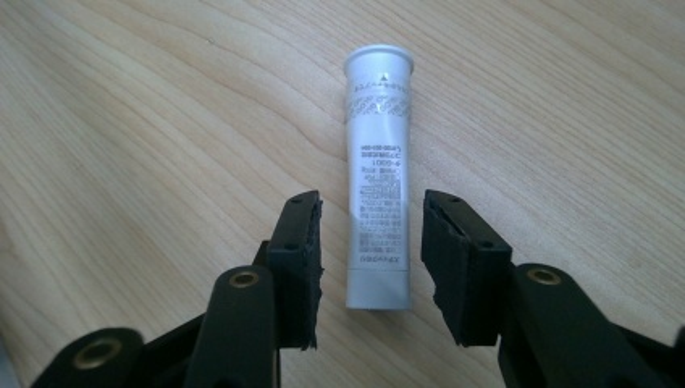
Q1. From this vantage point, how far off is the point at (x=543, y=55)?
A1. Approximately 0.149 m.

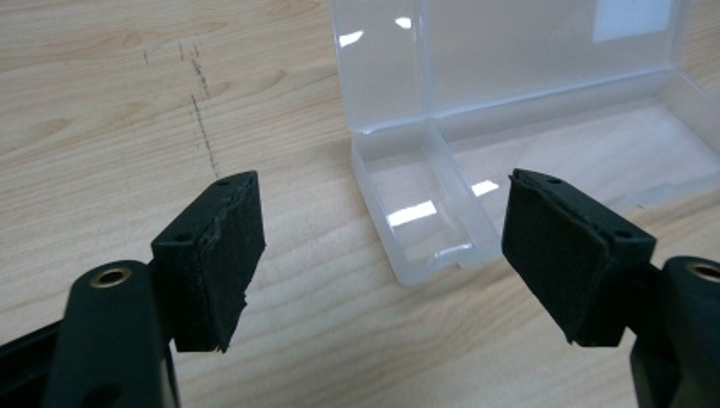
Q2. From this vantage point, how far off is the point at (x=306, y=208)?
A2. Approximately 0.174 m.

